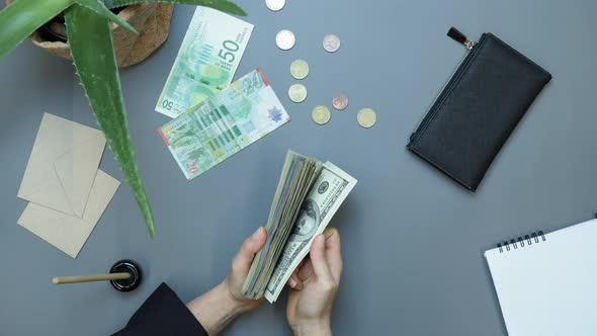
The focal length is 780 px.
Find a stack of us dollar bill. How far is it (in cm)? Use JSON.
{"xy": [295, 222], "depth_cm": 81.6}
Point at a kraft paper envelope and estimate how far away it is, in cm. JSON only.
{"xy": [62, 165], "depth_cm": 83.8}
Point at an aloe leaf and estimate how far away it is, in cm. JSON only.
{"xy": [106, 93], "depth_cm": 66.9}
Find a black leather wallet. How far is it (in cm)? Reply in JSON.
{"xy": [477, 109], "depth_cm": 85.2}
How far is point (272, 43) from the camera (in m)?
0.853
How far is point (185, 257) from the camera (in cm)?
85.1
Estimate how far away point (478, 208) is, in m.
0.865
